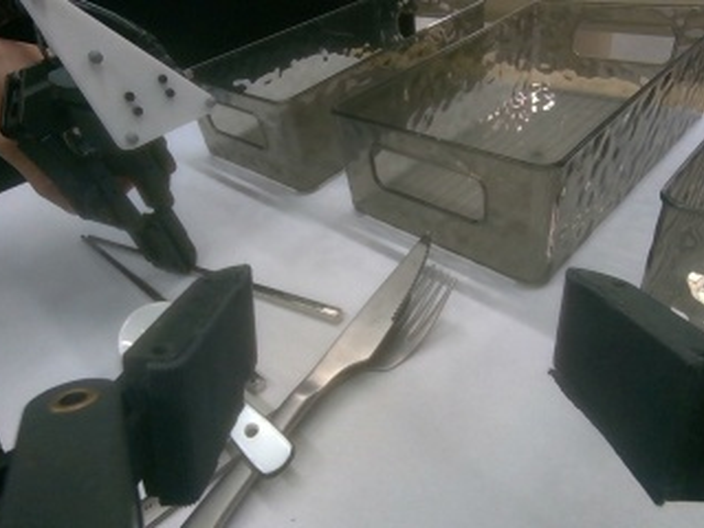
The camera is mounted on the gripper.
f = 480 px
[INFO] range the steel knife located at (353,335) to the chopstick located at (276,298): 72 mm
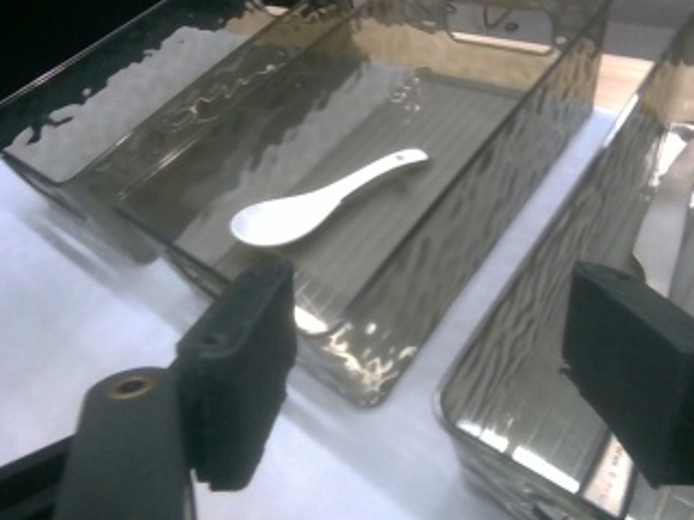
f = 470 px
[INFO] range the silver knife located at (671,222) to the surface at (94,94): 430 mm
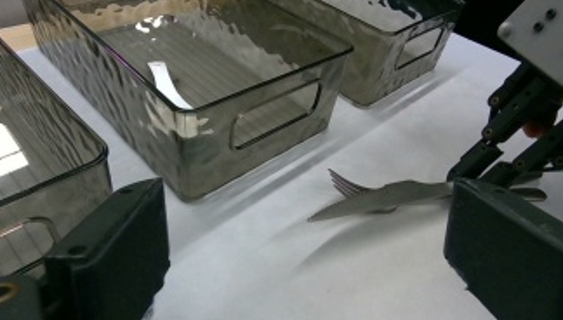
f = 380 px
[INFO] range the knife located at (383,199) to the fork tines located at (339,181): 35 mm
